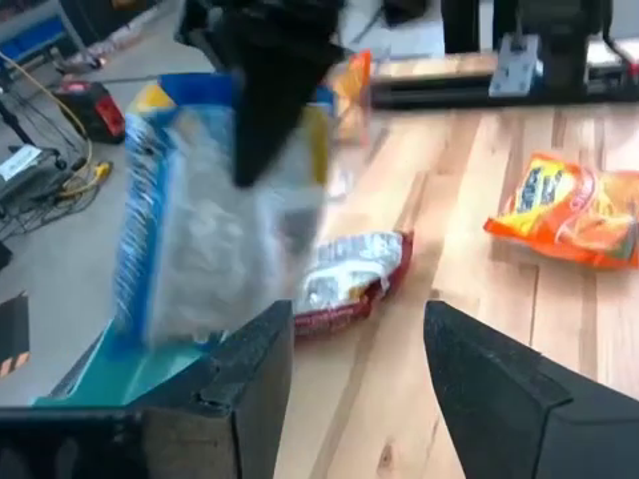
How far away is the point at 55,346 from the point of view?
176.1cm

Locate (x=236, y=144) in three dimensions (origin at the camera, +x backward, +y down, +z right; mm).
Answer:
(-206, -45, -40)

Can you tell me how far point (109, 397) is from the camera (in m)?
0.375

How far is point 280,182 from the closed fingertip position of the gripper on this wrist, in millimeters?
125

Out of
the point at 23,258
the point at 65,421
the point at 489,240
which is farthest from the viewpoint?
the point at 23,258

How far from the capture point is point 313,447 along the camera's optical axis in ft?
1.044

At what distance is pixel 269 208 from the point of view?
220 mm

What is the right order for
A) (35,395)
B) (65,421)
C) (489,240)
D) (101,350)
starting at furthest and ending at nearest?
(35,395), (489,240), (101,350), (65,421)

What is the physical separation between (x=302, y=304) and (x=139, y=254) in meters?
0.192

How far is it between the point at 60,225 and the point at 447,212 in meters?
2.598

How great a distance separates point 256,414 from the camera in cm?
6.9

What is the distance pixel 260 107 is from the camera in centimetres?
20.0

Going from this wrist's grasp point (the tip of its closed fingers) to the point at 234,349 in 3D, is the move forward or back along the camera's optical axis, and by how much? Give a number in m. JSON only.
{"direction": "back", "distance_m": 0.032}

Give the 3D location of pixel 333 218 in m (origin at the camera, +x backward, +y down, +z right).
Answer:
(-0.506, -0.024, 0.016)

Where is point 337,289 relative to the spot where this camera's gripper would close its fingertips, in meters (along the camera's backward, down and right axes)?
(-0.259, 0.023, 0.005)

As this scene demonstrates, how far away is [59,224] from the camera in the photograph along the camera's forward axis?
2.500 m

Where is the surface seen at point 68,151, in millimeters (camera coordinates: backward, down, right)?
(-3172, -654, -1853)

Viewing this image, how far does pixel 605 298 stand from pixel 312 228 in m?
0.264

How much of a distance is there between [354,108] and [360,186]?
11.7 centimetres

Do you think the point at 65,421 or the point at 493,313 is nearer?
the point at 65,421

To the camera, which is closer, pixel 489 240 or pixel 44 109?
pixel 489 240

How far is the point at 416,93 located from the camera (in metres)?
0.647

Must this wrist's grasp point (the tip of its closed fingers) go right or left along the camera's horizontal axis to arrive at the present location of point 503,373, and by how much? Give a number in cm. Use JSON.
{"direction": "right", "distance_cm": 1.9}

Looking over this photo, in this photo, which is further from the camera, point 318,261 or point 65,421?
point 318,261

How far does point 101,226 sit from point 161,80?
243.1 cm

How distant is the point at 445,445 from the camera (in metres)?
0.296

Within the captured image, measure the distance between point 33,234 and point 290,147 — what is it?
2.794 m
